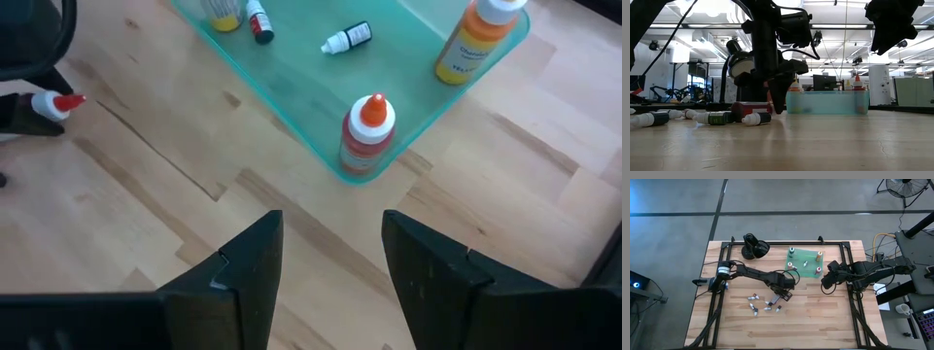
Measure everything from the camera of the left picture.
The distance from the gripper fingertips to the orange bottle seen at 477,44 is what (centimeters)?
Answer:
19.8
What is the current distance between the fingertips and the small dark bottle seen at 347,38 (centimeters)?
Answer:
22.9
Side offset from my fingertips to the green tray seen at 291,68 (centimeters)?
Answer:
left: 2.7
